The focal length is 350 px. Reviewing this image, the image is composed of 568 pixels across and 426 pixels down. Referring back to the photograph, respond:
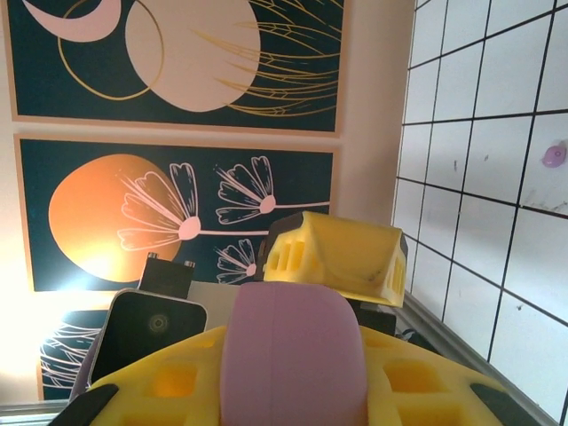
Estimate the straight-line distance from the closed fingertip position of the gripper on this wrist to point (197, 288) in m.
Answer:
0.09

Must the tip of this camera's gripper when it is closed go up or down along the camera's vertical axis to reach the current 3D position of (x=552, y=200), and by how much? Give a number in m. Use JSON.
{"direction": "up", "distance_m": 0.051}

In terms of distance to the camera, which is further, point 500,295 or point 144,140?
point 144,140

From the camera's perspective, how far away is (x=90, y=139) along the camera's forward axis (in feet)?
2.21

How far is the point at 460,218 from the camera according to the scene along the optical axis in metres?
0.49

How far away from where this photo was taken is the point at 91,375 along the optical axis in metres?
0.14

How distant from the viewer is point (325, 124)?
730 mm

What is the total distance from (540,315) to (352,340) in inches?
15.71

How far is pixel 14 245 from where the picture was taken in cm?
69.5

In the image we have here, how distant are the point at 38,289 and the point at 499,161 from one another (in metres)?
0.85

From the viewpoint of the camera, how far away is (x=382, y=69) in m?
0.72

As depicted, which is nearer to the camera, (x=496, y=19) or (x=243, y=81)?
(x=496, y=19)

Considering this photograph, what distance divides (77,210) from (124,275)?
161 millimetres

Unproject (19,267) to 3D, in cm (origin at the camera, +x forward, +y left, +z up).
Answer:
(70.5, 53.6, -10.3)

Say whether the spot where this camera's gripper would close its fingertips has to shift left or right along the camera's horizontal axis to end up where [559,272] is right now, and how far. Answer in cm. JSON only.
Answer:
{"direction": "right", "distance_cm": 26.9}

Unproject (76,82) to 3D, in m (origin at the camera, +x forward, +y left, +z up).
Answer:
(0.653, 0.389, 0.251)

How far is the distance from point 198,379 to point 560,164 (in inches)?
15.88

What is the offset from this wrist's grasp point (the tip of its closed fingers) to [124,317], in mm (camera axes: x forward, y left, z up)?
(53, 69, -8)

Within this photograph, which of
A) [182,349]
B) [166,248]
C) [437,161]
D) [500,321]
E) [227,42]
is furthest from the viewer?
[166,248]

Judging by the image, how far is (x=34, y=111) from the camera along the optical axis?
65.3cm

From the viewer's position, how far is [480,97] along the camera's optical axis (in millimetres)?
456

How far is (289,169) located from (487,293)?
434mm

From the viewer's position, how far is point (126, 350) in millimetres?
145

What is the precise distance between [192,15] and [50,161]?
0.39 m

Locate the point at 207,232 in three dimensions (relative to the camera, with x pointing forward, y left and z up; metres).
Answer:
(0.742, 0.162, -0.034)

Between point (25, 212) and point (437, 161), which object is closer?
point (437, 161)

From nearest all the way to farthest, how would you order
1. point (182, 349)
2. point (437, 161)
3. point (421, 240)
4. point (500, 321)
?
point (182, 349), point (500, 321), point (437, 161), point (421, 240)
